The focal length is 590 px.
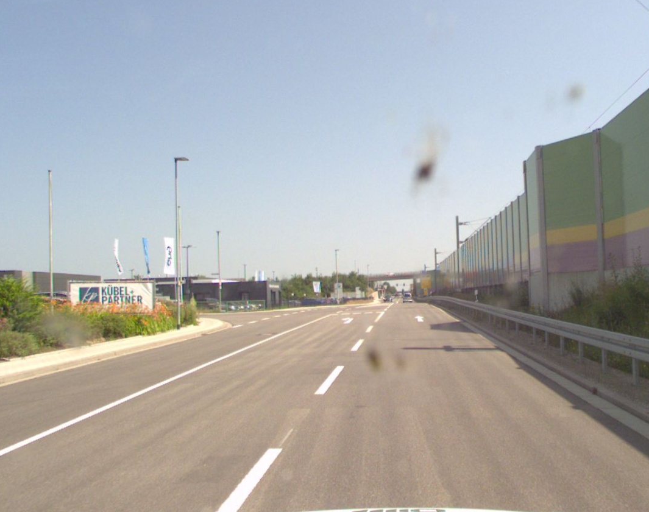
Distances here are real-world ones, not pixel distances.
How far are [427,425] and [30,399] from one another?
7.27 meters

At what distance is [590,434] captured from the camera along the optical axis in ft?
19.0

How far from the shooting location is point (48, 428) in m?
7.76

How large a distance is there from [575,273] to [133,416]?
15874 millimetres

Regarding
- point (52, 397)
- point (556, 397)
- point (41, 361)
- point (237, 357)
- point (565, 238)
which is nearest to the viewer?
point (556, 397)

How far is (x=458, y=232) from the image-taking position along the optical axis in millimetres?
67932

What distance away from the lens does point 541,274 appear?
20.6 meters

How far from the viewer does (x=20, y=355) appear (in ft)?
53.4

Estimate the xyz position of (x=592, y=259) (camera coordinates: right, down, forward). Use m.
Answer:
(8.91, 0.13, 18.66)

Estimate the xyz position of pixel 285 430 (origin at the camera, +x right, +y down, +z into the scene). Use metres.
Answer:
(-0.39, 1.94, 6.61)

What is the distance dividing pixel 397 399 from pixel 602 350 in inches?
153

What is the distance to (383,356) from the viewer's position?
13.2 meters

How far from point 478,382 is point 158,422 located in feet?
16.1

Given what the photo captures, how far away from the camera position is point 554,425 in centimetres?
616

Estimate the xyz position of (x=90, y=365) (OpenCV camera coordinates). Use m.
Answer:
(-5.85, 2.81, 15.78)

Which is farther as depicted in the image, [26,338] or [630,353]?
[26,338]

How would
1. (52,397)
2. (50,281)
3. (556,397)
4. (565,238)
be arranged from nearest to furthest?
(556,397)
(52,397)
(565,238)
(50,281)

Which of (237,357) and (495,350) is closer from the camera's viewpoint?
(495,350)

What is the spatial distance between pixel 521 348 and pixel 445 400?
6748mm

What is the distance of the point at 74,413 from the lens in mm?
8697

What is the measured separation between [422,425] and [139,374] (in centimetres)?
834

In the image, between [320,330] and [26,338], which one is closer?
[26,338]

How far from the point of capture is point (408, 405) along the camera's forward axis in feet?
24.9
